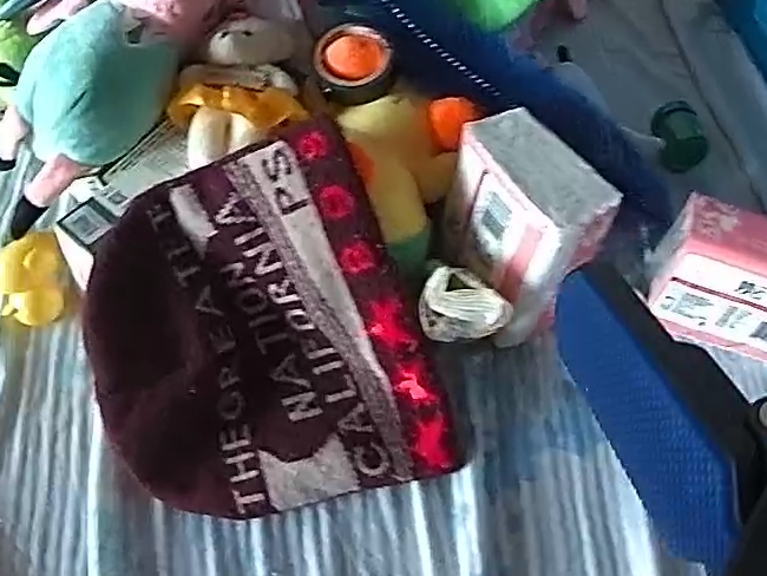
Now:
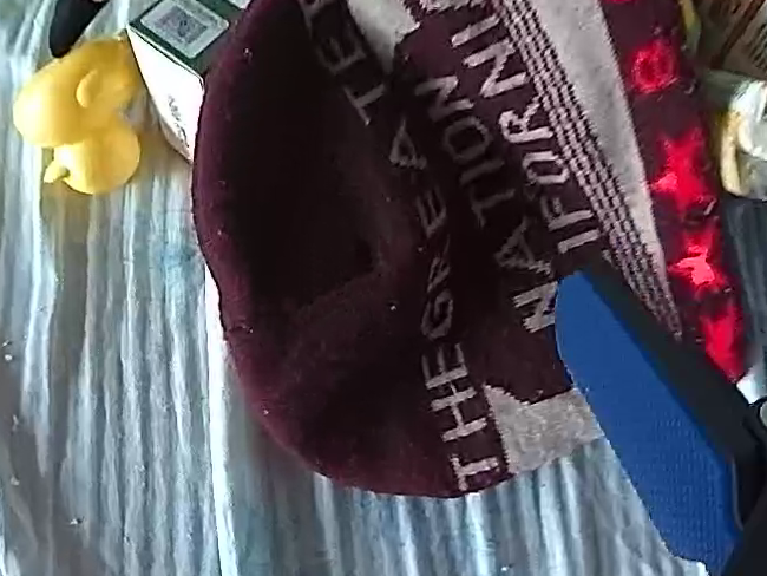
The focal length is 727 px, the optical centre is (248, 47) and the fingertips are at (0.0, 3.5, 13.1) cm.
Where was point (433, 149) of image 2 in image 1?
[229, 305]
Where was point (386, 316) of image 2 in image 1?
[187, 396]
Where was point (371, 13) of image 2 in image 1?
[190, 224]
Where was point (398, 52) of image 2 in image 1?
[206, 247]
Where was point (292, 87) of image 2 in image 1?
[141, 264]
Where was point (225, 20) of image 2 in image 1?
[109, 224]
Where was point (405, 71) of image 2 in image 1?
[211, 258]
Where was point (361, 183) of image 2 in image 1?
[179, 321]
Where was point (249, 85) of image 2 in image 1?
[115, 262]
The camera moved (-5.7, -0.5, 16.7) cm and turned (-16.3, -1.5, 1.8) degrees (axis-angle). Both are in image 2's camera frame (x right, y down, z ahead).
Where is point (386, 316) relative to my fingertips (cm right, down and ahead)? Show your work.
Match in image 1: (187, 396)
Lens distortion: too large to triangulate
Estimated depth ≈ 20.6 cm
Right of the camera ≈ 4.1 cm
Down from the camera ≈ 8.1 cm
From the fingertips = (right, down, depth) - fingertips = (4.1, 8.1, 20.6) - (0.0, 3.5, 13.1) = (4.1, 4.6, 7.5) cm
Between the fingers? no
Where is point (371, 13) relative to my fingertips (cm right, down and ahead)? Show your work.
Match in image 1: (190, 224)
Lens distortion: small
Without the rotation = (190, 224) rotated by (16.3, 1.5, -1.8) degrees = (213, 15)
Shift in x = 213 - 371 = -158 px
Pixels from centre = 213 - 248 = -35 px
Depth = (focal length × move right - pixels from centre × move ahead) / shift = (727 × (-5.7) - (-35) × 16.7) / (-158) = (-4143.9 - (-584.5)) / (-158) = -3559.4 / (-158) = 22.5 cm
Right of the camera = (x - centre x) × depth / focal length = (371 - 248) × 22.5 / 727 = 3.8 cm
Down from the camera = (y - centre y) × depth / focal length = (13 - 47) × 22.5 / 727 = -1.1 cm
From the fingertips = (right, down, depth) - fingertips = (3.8, -1.1, 22.5) - (0.0, 3.5, 13.1) = (3.8, -4.6, 9.4) cm
Between the fingers? no
